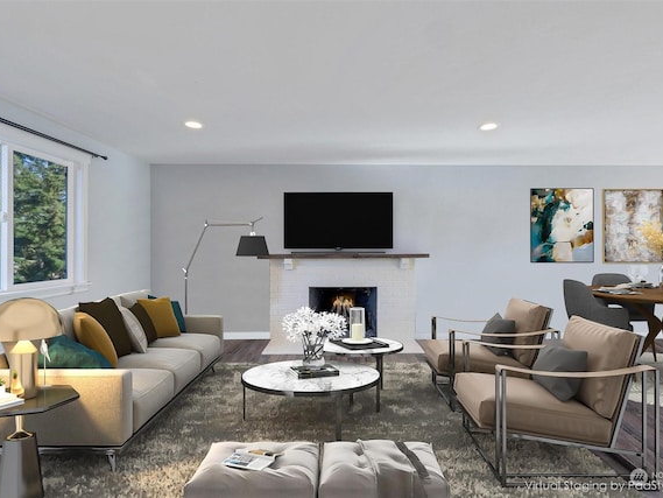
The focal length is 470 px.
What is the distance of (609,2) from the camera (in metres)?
2.22

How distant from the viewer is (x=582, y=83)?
10.7 ft

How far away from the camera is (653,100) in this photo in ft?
11.9

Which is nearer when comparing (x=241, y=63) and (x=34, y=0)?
(x=34, y=0)

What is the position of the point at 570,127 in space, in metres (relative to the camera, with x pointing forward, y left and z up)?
(4.42, -2.29, 1.16)

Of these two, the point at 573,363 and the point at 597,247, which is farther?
the point at 597,247

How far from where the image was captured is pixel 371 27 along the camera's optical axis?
8.10 ft

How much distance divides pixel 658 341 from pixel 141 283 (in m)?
6.92

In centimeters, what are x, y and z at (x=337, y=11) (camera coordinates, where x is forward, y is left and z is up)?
(230, -3, 117)

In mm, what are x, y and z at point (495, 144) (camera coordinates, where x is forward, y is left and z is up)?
(5122, -1815, 1158)

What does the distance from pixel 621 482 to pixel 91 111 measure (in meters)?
4.63

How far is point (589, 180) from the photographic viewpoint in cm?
646

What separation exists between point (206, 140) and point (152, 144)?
0.69m

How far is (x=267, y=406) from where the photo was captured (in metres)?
3.68

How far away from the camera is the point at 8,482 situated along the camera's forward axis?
2.24 meters

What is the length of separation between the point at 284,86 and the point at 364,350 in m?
2.16

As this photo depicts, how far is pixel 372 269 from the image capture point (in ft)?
20.5

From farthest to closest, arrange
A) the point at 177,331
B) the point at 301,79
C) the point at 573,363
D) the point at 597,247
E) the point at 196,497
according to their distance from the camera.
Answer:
the point at 597,247 → the point at 177,331 → the point at 301,79 → the point at 573,363 → the point at 196,497

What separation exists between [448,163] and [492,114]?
7.82ft

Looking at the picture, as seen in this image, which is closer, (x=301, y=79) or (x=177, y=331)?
(x=301, y=79)

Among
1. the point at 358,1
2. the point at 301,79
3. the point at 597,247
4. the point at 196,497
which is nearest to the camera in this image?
the point at 196,497

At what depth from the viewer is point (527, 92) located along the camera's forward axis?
345cm

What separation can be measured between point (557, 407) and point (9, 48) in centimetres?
372
